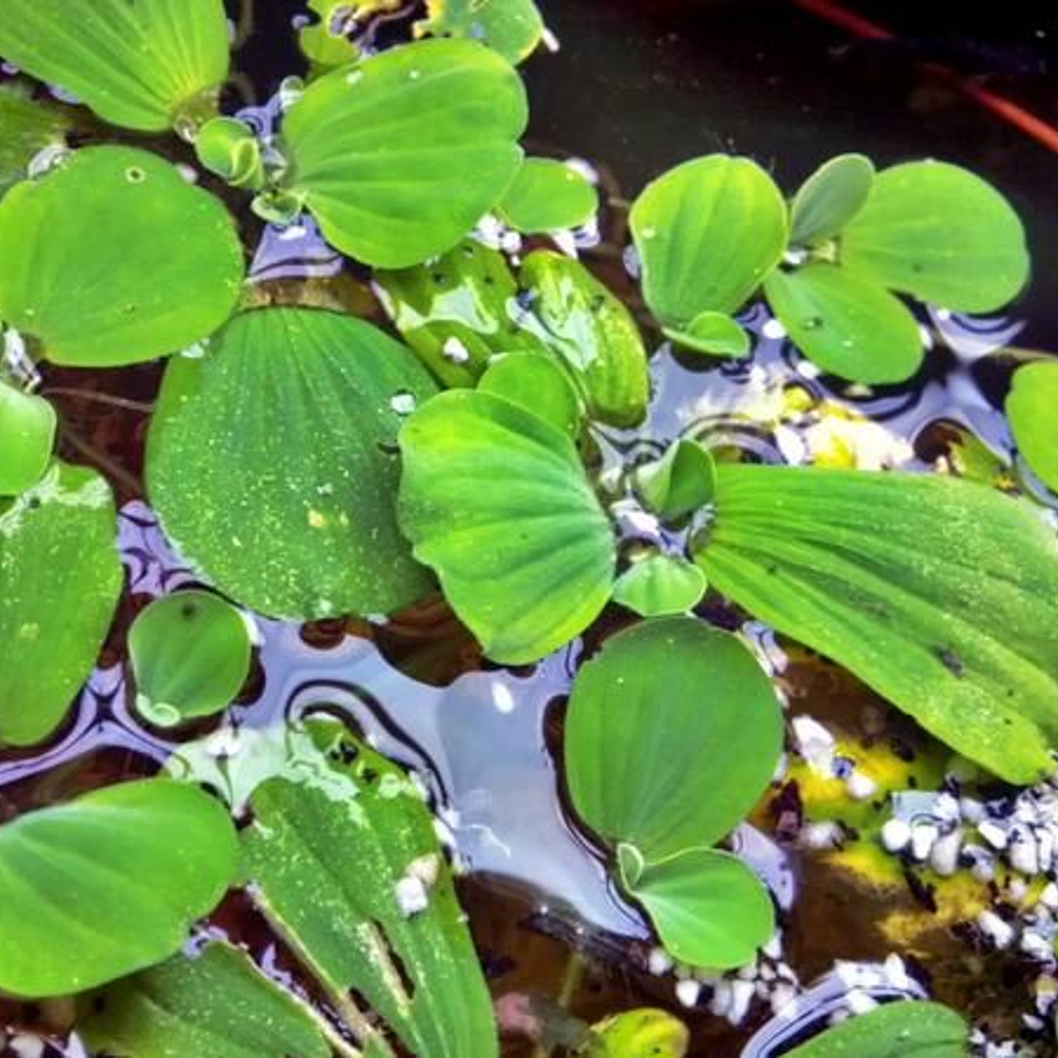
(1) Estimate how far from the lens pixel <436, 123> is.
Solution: 37.3 cm.
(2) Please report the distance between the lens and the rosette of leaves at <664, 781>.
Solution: 34.4 cm.
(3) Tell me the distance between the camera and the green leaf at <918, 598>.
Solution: 36.4 cm.
